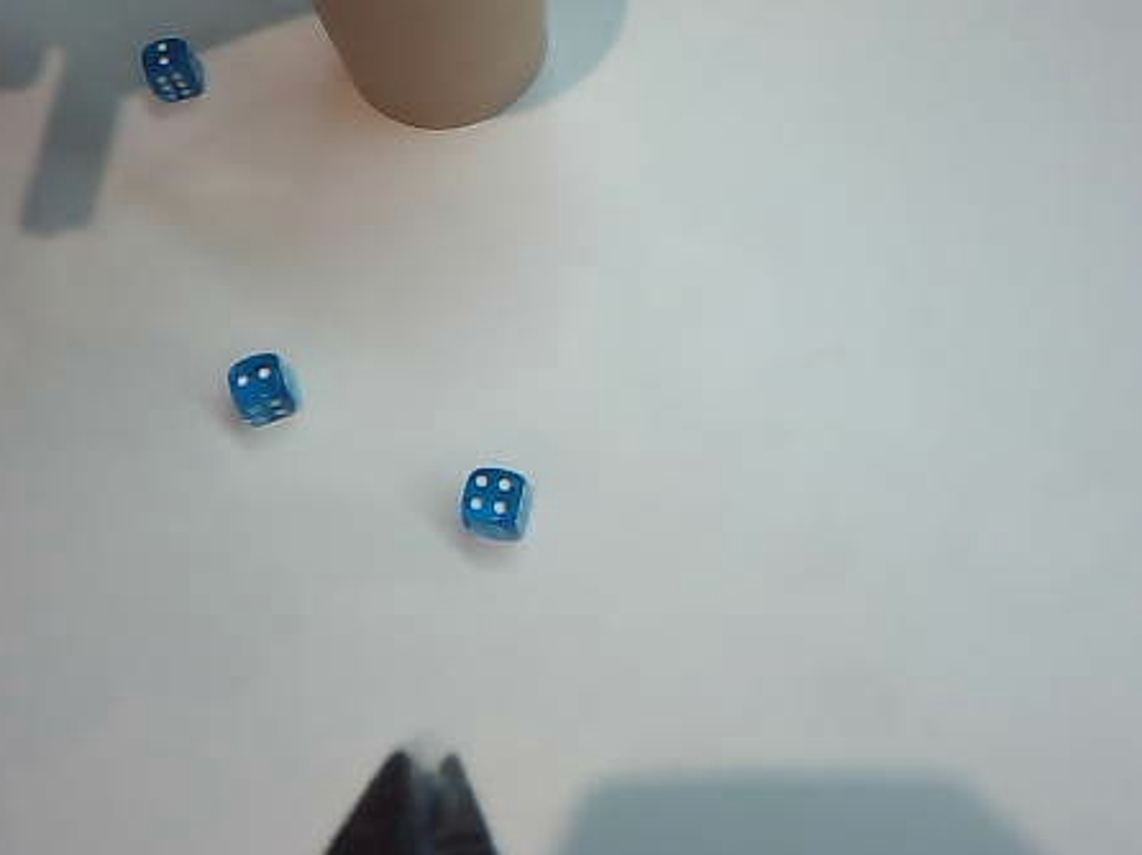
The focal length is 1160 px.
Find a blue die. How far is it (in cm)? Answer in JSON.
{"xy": [498, 492], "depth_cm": 23.3}
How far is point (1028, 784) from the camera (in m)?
0.209
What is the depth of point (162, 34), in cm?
32.0
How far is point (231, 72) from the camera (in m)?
0.311
